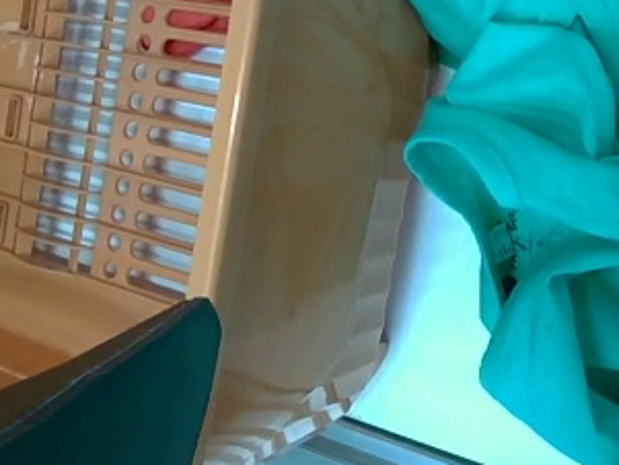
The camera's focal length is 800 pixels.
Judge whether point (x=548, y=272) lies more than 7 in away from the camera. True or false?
true
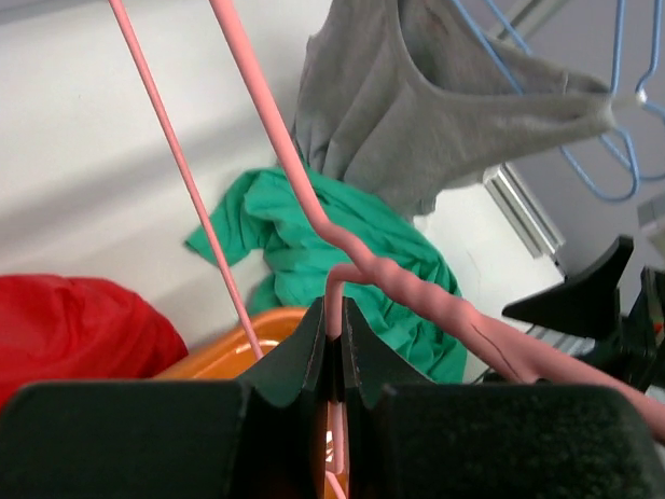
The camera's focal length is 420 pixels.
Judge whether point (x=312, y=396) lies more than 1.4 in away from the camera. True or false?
true
